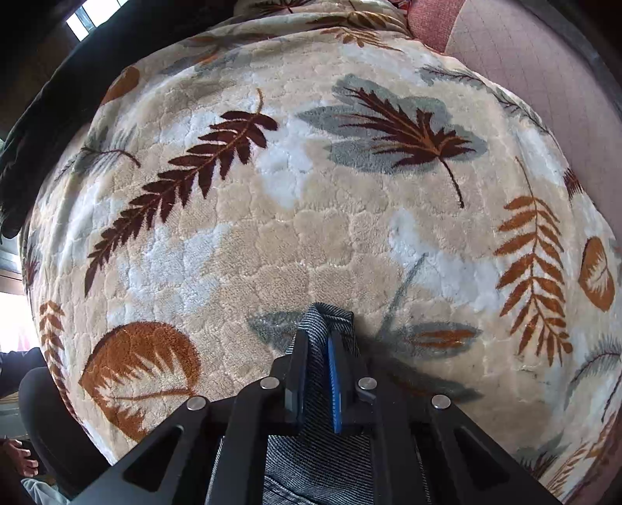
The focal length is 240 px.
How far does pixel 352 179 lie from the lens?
6.01 inches

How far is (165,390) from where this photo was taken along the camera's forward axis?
131 millimetres

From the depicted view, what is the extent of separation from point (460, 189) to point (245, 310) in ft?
0.589

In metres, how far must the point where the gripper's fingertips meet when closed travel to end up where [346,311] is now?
0.025

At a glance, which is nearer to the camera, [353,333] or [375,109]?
[353,333]

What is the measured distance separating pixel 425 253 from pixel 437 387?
0.298 feet

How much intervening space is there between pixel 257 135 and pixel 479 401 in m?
0.264

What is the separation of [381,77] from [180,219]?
23.2 cm

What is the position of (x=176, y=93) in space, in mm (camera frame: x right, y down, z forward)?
(-135, -176, 154)

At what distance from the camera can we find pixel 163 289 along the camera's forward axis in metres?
0.144

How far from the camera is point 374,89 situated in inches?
6.71

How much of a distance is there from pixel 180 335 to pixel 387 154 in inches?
7.70

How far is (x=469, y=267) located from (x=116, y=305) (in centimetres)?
26.8

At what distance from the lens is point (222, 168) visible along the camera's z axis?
0.512ft

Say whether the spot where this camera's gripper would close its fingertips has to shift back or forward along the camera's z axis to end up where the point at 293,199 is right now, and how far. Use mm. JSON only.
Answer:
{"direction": "forward", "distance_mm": 21}

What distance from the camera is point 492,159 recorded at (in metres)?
0.156

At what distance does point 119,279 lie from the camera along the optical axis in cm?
14.4

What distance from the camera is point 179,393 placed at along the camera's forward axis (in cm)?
13.2

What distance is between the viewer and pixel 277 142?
15.8 cm

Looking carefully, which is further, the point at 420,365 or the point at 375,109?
the point at 375,109

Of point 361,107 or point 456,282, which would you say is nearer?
point 456,282

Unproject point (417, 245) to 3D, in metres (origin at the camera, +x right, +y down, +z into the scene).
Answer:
(0.067, -0.018, 0.146)

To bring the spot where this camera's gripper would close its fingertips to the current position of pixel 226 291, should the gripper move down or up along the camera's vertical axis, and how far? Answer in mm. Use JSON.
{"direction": "up", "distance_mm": 25}

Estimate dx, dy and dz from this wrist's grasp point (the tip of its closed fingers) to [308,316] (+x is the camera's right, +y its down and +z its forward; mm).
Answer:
(-5, -12, 7)

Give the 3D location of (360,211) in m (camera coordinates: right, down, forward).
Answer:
(0.030, -0.040, 0.149)
